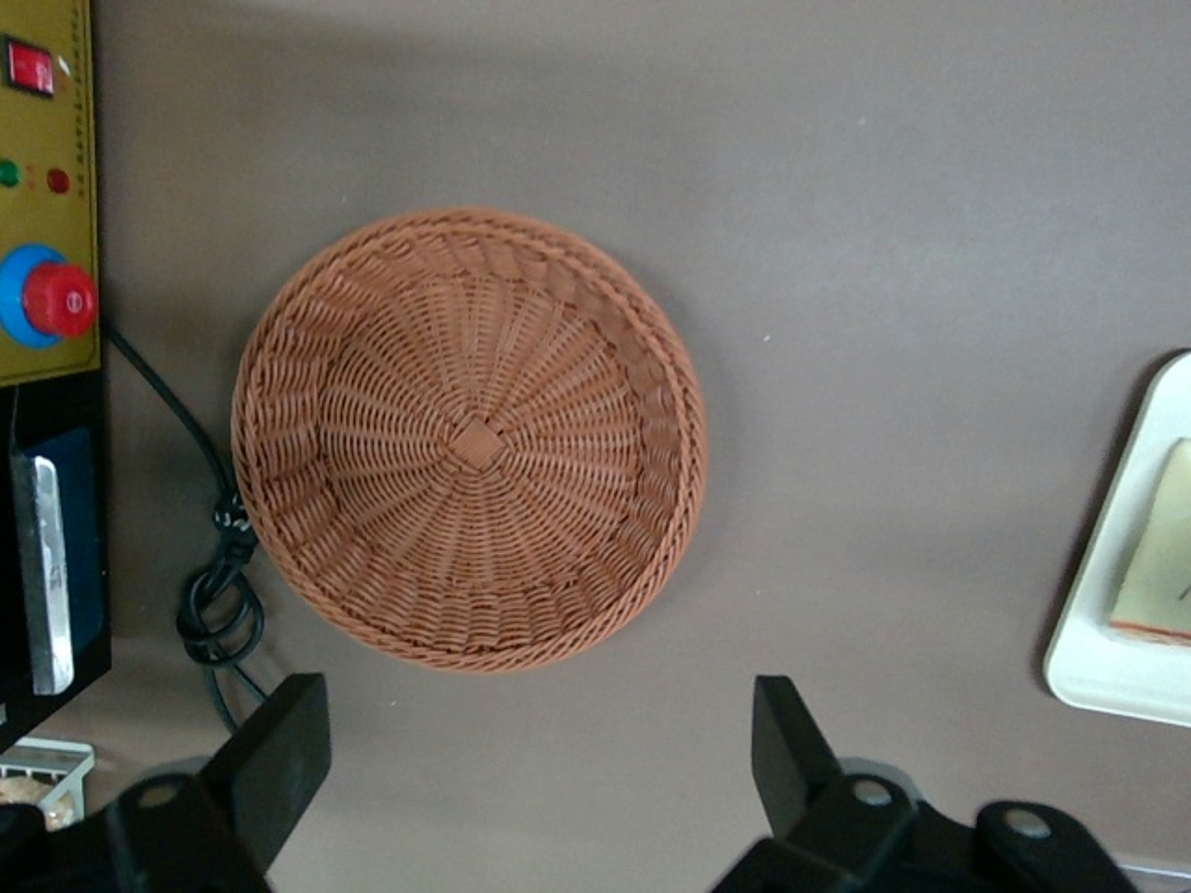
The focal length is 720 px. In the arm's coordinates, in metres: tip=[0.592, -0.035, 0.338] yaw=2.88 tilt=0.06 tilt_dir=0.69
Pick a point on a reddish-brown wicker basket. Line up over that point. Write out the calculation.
Reddish-brown wicker basket: at (471, 436)
Spot straight below the gripper: (597, 430)
Offset right in the picture ≈ -0.083 m
Offset up in the picture ≈ -0.004 m
Picture right, in the arm's axes = (cos(yaw), sin(yaw)) = (cos(2.88), sin(2.88)) = (-0.966, 0.259)
Picture up, in the arm's axes = (-sin(yaw), cos(yaw)) = (-0.259, -0.966)
Move = offset right × picture right + offset up × picture up = -0.083 × (-0.966, 0.259) + (-0.004) × (-0.259, -0.966) = (0.081, -0.018) m
Goal = tip + move = (0.592, -0.035) + (0.081, -0.018) = (0.673, -0.053) m
Distance to move = √(0.081² + (-0.018)²) = 0.083 m
Lined up to begin with (within 0.02 m)? 0.083 ≥ 0.02, so no
